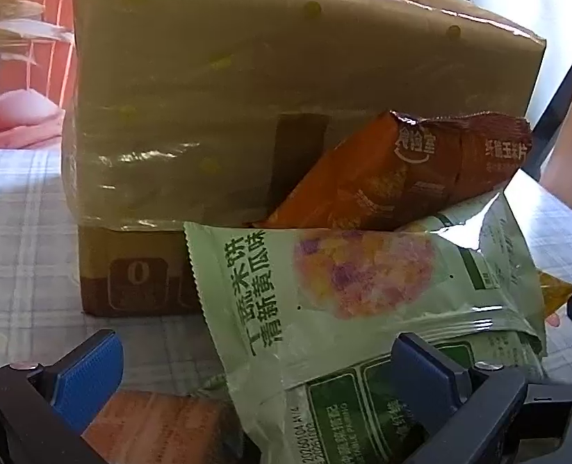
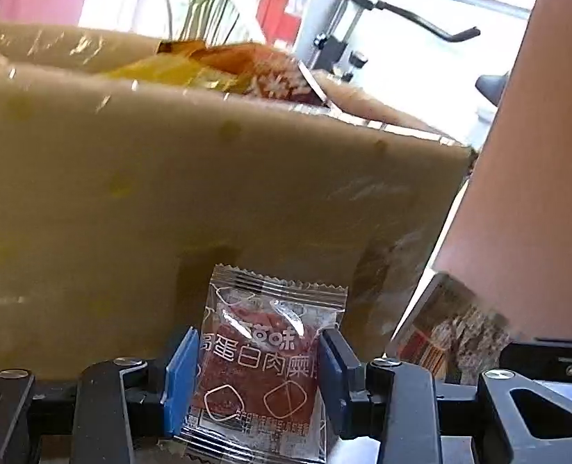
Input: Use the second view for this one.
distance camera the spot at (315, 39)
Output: 147.8 centimeters
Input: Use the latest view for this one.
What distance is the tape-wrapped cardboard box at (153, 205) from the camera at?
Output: 21.0 centimeters
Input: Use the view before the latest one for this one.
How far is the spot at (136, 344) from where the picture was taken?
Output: 30.9 centimeters
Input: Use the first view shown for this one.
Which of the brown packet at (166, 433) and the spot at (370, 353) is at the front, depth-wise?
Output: the spot at (370, 353)
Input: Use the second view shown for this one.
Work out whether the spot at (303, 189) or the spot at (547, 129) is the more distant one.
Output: the spot at (547, 129)
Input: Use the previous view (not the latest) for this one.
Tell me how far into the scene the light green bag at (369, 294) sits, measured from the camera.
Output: 18.4 centimeters
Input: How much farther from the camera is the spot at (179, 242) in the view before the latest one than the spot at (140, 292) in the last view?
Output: 7.1 centimeters
